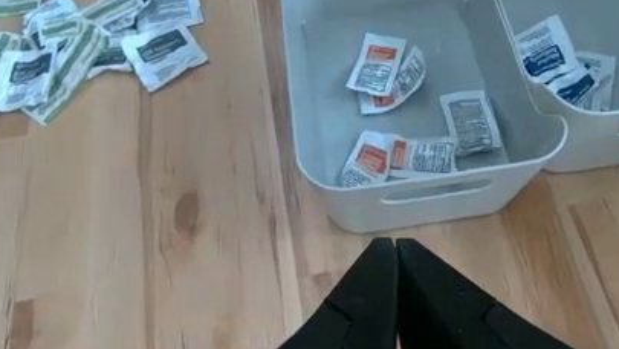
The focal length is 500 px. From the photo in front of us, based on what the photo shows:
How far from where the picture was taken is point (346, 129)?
13.51 inches

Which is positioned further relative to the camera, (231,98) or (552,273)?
(231,98)

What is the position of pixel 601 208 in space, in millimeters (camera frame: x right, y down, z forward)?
(184, 22, 295)

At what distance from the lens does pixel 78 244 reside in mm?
334

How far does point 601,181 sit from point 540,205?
45 mm

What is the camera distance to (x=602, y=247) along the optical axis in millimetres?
285

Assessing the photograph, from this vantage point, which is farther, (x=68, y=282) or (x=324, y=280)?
(x=68, y=282)

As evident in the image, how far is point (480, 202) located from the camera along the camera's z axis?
0.280m

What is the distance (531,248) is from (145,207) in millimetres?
249

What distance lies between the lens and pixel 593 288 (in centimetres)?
27.5

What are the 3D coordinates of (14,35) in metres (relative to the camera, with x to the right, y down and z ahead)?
(-0.240, -0.113, 0.424)

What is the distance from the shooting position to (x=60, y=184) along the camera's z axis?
1.170 ft

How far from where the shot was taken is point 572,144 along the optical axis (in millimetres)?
269

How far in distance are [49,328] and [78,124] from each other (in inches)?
5.75

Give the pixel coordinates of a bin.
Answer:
[312,140]

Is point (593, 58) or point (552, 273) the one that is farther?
point (593, 58)

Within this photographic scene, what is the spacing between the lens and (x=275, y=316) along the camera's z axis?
0.296 meters

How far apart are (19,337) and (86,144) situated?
133 millimetres
